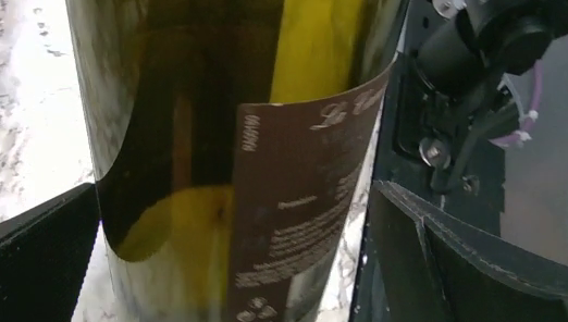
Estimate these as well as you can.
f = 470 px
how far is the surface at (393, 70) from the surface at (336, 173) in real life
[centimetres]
35.0 cm
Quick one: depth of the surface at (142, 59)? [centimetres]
8.1 cm
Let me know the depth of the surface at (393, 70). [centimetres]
43.0 cm
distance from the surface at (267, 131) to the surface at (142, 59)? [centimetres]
2.6 cm
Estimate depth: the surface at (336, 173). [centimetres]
10.3 cm
